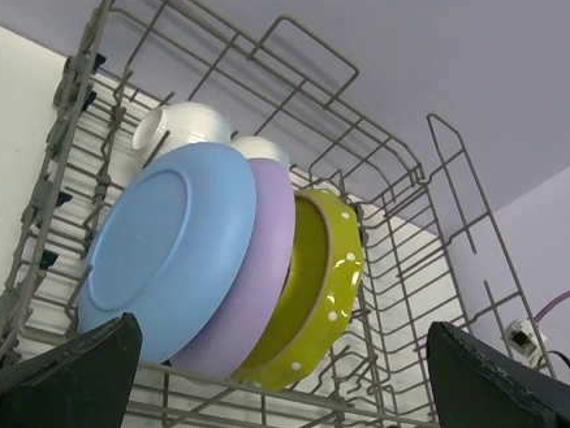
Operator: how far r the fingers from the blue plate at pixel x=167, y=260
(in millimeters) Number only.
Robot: 215
